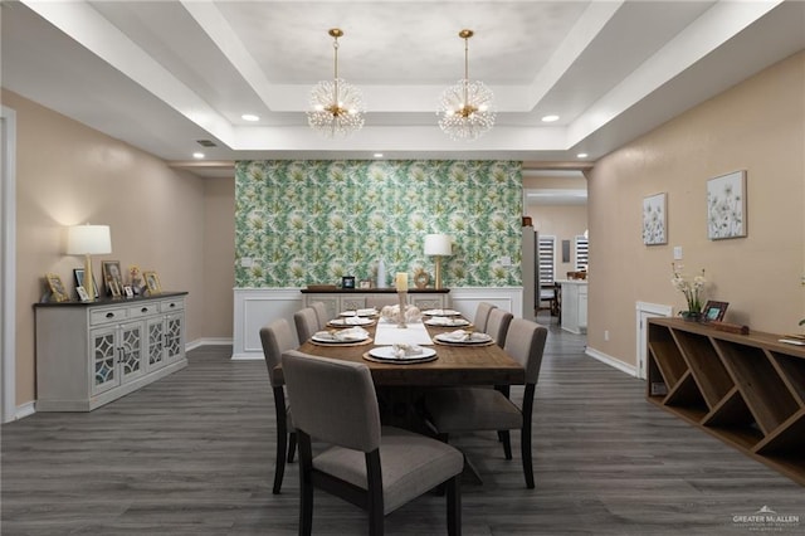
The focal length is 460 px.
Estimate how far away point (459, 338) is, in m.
2.421
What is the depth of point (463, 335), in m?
2.473
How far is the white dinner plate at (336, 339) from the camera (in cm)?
247.7
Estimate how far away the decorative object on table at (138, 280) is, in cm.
487.7
